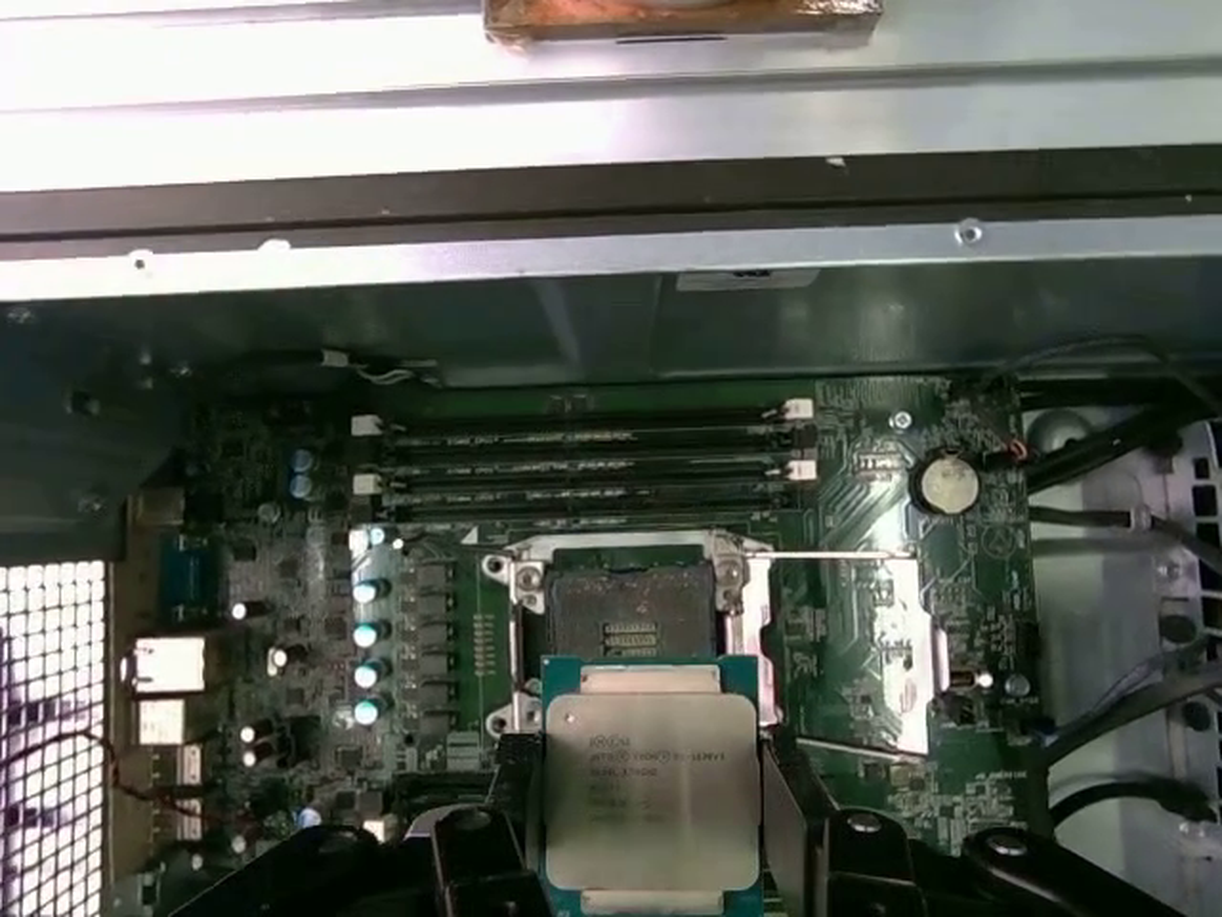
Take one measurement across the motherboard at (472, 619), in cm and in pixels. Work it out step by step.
Physical size: about 30.4 cm
Edge pixels: (159, 625), (1033, 611)
Size in the image = sqrt((1033 - 159)^2 + (625 - 611)^2) = 874 px
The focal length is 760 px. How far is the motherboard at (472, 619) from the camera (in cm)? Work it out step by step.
Distance = focal length * physical size / size in the image = 760 * 30.4 / 874 = 26.4 cm
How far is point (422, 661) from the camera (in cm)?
26.1
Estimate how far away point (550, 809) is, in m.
0.15
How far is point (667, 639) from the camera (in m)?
0.26
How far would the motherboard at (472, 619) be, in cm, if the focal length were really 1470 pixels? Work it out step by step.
Distance = focal length * physical size / size in the image = 1470 * 30.4 / 874 = 51.1 cm
